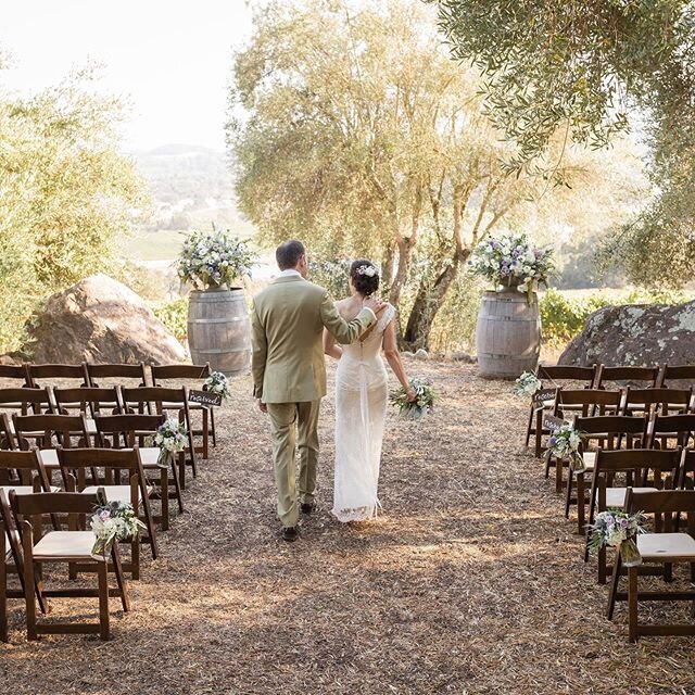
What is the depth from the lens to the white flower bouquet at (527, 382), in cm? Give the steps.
Opposite edges: (513, 386), (541, 386)
Real size across the view ≈ 25.1 cm
Apparent size = 541 - 513 = 28 px
Focal length ≈ 880 px
Distance = focal length · real size / apparent size = 880 · 25.1 / 28 = 788.9 cm
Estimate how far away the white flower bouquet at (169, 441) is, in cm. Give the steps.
Opposite edges: (169, 416), (169, 465)
Real size across the view ≈ 34.9 cm
Apparent size = 465 - 416 = 49 px
Distance = focal length · real size / apparent size = 880 · 34.9 / 49 = 626.8 cm
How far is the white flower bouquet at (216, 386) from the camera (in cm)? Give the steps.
Opposite edges: (222, 372), (222, 398)
Real size across the view ≈ 23.1 cm
Apparent size = 398 - 372 = 26 px
Distance = focal length · real size / apparent size = 880 · 23.1 / 26 = 781.8 cm
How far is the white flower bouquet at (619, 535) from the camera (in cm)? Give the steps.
Opposite edges: (589, 531), (644, 531)
Real size across the view ≈ 28.4 cm
Apparent size = 644 - 589 = 55 px
Distance = focal length · real size / apparent size = 880 · 28.4 / 55 = 454.4 cm
